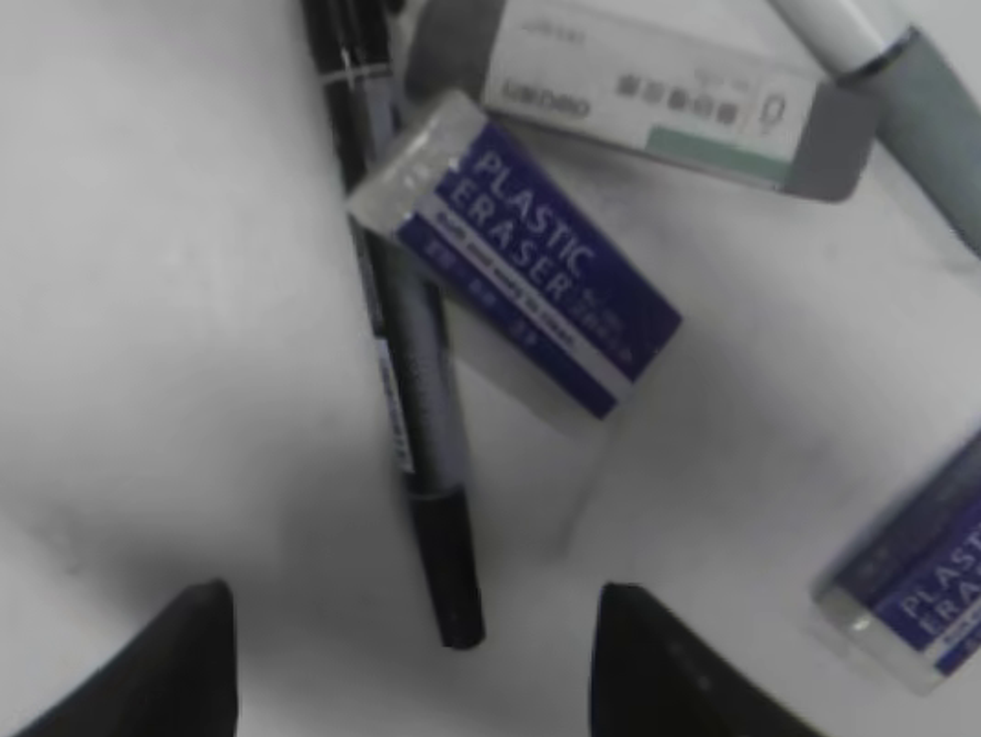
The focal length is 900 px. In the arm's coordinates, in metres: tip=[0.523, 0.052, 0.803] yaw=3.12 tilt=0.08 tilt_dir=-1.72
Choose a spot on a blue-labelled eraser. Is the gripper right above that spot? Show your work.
Blue-labelled eraser: at (544, 280)
Spot straight below the gripper: (410, 571)
Error right in the image: about 0.017 m
Error up in the image: about 0.049 m
Image right, in the arm's axes = (cos(yaw), sin(yaw)) = (cos(3.12), sin(3.12)) = (-1.000, 0.022)
Image up, in the arm's axes = (-sin(yaw), cos(yaw)) = (-0.022, -1.000)
Move = error right * image right + error up * image up = 0.017 * (-1.000, 0.022) + 0.049 * (-0.022, -1.000) = (-0.018, -0.049) m
Target = tip + move = (0.523, 0.052) + (-0.018, -0.049) = (0.505, 0.003) m
Distance to move = sqrt((-0.018)^2 + (-0.049)^2) = 0.052 m
Lined up (within 0.02 m)? 0.052 >= 0.02, so no
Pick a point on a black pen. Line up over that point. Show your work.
Black pen: at (399, 350)
Spot straight below the gripper: (410, 571)
Error right in the image: about -0.003 m
Error up in the image: about 0.038 m
Image right, in the arm's axes = (cos(yaw), sin(yaw)) = (cos(3.12), sin(3.12)) = (-1.000, 0.022)
Image up, in the arm's axes = (-sin(yaw), cos(yaw)) = (-0.022, -1.000)
Move = error right * image right + error up * image up = -0.003 * (-1.000, 0.022) + 0.038 * (-0.022, -1.000) = (0.002, -0.038) m
Target = tip + move = (0.523, 0.052) + (0.002, -0.038) = (0.525, 0.014) m
Distance to move = sqrt(0.002^2 + (-0.038)^2) = 0.038 m
Lined up before moving (within 0.02 m)? 0.038 >= 0.02, so no
